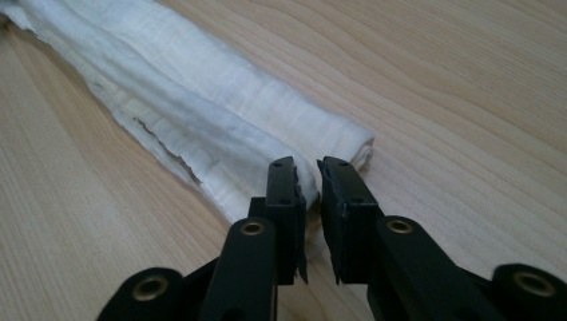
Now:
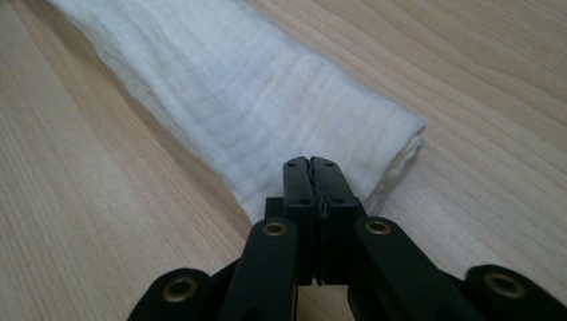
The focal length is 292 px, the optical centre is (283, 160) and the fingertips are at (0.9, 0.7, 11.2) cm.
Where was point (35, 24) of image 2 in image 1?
[34, 64]
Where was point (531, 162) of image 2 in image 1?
[471, 169]
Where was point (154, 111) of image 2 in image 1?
[138, 136]
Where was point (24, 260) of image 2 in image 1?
[12, 277]
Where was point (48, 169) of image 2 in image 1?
[39, 192]
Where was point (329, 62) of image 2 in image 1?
[292, 87]
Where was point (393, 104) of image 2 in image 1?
[347, 120]
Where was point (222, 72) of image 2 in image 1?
[200, 99]
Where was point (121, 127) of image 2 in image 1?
[107, 152]
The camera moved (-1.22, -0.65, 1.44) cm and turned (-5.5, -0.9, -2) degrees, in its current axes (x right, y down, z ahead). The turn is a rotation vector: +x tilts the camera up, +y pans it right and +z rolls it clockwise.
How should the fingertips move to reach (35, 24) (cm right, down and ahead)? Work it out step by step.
Match in image 1: (34, 64)
Lens distortion: small
Without the rotation = (34, 64) rotated by (5.5, 0.9, 2) degrees = (37, 24)
Shift in x = 37 − 35 = 2 px, too small to triangulate
Depth ≈ 17.2 cm
Right of the camera = (x − centre x) × depth ÷ focal length = (35 − 283) × 17.2 ÷ 292 = -14.6 cm
Down from the camera = (y − centre y) × depth ÷ focal length = (24 − 160) × 17.2 ÷ 292 = -8.0 cm
Offset = (right, down, depth) − fingertips = (-14.6, -8.0, 17.2) − (0.9, 0.7, 11.2) = (-15.5, -8.7, 6.0) cm
If I closed now, would that point be between the fingertips? no
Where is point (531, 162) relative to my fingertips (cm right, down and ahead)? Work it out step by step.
Match in image 1: (471, 169)
Lens distortion: small
Without the rotation = (471, 169) rotated by (5.5, 0.9, 2) degrees = (478, 148)
Shift in x = 478 − 531 = -53 px
Pixels from centre = 478 − 283 = 195 px
Depth = (focal length × move right − pixels from centre × move ahead) ÷ shift = (292 × (-1.22) − 195 × 1.44) ÷ (-53) = (-356.24 − 280.8) ÷ (-53) = -637.04 ÷ (-53) = 12.0 cm
Right of the camera = (x − centre x) × depth ÷ focal length = (531 − 283) × 12.0 ÷ 292 = 10.2 cm
Down from the camera = (y − centre y) × depth ÷ focal length = (162 − 160) × 12.0 ÷ 292 = 0.1 cm
Offset = (right, down, depth) − fingertips = (10.2, 0.1, 12.0) − (0.9, 0.7, 11.2) = (9.3, -0.6, 0.8) cm
If I closed now, would that point be between the fingertips? no
